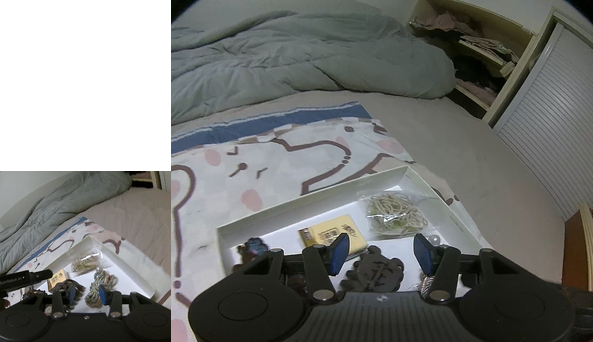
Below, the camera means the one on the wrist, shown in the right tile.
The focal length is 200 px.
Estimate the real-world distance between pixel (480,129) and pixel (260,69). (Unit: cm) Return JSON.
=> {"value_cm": 88.9}
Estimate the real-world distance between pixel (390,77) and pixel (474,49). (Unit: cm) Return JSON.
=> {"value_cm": 56.0}
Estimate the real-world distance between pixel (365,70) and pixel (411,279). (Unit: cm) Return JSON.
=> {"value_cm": 66.0}
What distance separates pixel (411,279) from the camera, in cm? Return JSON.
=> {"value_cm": 25.5}
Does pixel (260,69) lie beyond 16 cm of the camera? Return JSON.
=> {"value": true}
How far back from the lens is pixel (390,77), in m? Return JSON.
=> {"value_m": 0.672}
